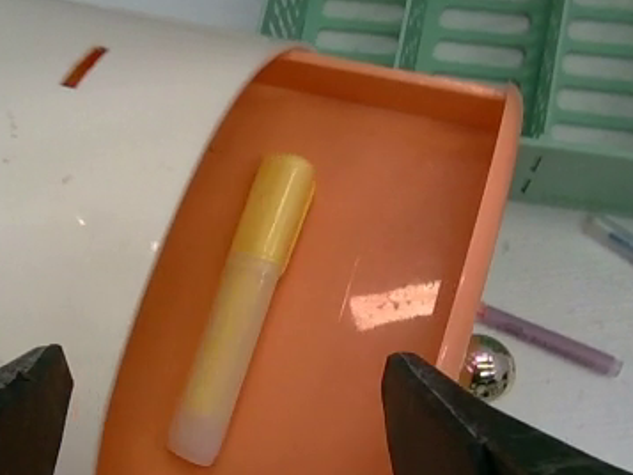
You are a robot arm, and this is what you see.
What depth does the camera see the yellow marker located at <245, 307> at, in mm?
251 millimeters.
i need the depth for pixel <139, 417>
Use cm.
25 centimeters.
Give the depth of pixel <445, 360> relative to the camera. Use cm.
19 centimeters.
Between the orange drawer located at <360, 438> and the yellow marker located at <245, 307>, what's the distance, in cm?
6 centimeters.
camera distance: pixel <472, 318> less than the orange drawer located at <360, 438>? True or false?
True.
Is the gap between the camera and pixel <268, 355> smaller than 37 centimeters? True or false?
True.
